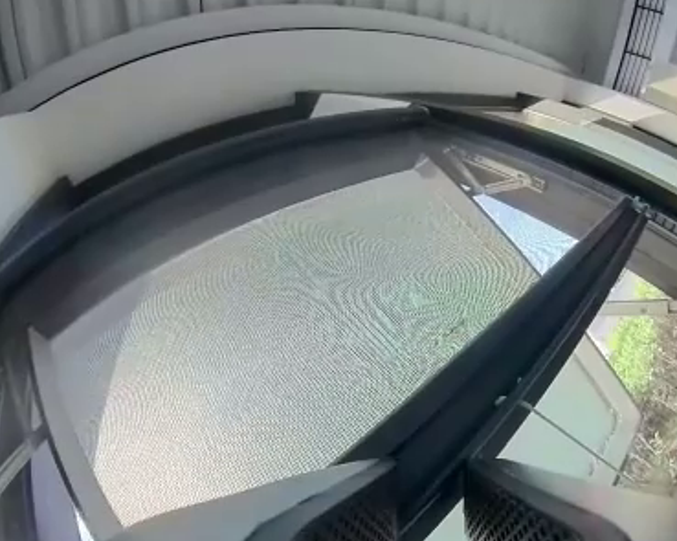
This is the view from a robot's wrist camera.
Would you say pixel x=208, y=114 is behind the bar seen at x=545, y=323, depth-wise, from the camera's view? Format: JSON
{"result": true}
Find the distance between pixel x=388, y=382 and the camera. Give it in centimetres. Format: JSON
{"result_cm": 35.7}
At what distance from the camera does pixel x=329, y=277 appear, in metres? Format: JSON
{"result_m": 0.447}
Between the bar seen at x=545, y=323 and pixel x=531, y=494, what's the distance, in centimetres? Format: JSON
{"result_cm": 9.1}
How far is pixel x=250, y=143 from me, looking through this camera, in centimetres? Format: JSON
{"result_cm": 43.8}
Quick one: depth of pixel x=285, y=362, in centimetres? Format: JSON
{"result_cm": 36.7}
